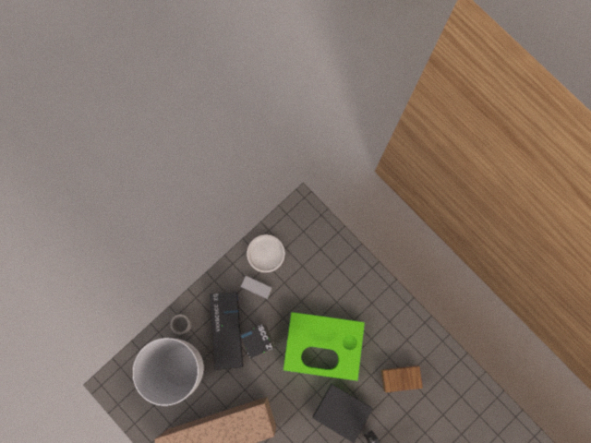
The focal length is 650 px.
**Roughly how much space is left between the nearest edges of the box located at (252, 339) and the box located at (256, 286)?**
4.4 cm

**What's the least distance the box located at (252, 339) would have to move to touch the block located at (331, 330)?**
2.0 cm

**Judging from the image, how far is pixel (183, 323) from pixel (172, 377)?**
9.5 cm

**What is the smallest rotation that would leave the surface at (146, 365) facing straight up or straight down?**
85 deg

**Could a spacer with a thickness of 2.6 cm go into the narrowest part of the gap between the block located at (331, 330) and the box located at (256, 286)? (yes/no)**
Yes

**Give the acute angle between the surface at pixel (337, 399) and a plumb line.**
90 deg

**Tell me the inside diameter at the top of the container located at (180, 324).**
2.7 cm

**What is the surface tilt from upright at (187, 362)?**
90 deg

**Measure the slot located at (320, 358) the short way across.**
3.5 cm

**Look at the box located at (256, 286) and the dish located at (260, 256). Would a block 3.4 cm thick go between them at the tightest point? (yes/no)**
No

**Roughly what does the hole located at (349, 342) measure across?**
2.5 cm

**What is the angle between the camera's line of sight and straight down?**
10 deg

